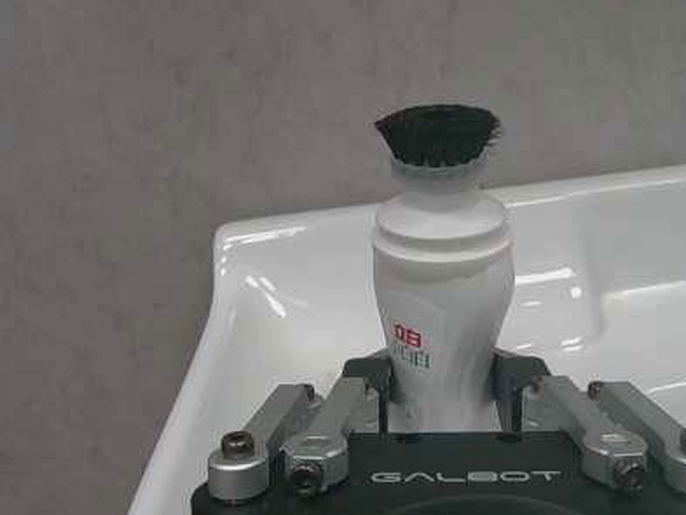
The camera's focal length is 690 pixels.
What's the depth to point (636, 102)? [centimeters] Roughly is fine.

38

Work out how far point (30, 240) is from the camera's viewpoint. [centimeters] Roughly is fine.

42

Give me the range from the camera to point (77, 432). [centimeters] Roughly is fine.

47

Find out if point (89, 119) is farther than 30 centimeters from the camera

yes

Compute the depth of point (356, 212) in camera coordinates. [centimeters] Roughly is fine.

40

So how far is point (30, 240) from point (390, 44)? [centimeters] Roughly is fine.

24

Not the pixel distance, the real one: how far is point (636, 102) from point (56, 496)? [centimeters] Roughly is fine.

46

